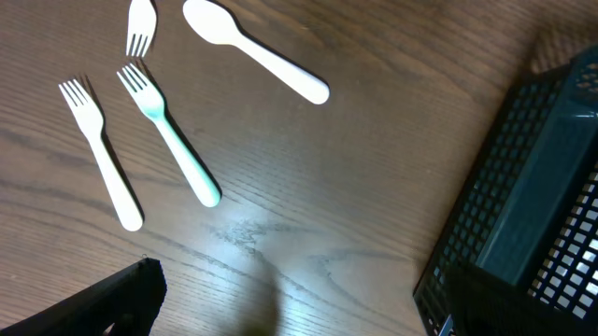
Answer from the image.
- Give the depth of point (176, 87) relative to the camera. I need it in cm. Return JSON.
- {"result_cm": 30.6}
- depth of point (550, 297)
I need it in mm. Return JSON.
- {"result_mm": 300}
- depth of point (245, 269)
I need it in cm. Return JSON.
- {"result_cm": 33.7}
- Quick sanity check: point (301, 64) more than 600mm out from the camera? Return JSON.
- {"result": false}
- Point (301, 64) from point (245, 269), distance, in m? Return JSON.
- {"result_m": 0.227}
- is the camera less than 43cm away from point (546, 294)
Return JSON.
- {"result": true}
